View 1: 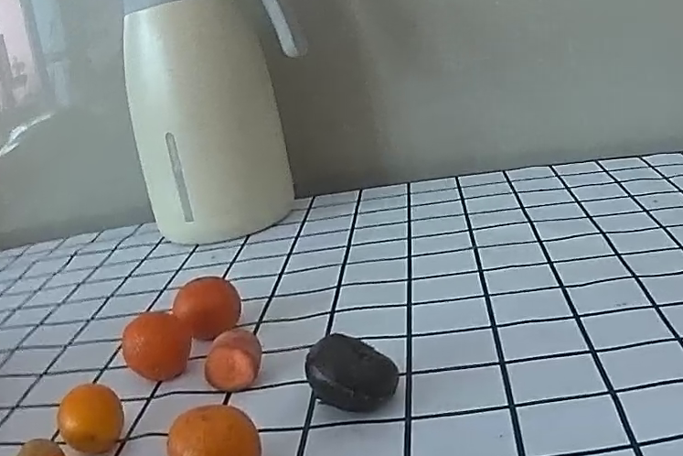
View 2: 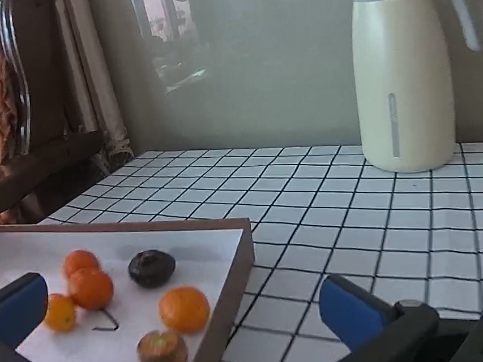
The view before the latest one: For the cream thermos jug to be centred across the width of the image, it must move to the right.
